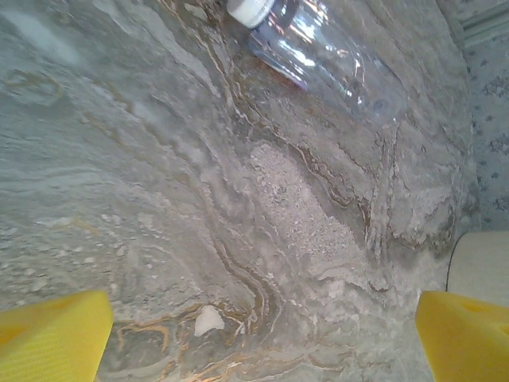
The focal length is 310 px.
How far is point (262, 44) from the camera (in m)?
0.216
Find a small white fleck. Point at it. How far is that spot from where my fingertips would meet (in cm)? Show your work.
Where the fingertips would meet: at (262, 308), depth ≈ 9.3 cm
Small white fleck: at (208, 321), depth ≈ 19.7 cm
Ahead = object depth - fingertip depth = 19.7 - 9.3 = 10.4 cm
Right of the fingertips ≈ -3.3 cm
Down from the fingertips ≈ 4.7 cm
Distance = √(ahead² + right² + down²) = √(10.4² + (-3.3)² + 4.7²) = 11.9 cm
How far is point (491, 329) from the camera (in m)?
0.066
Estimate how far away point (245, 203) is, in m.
0.223
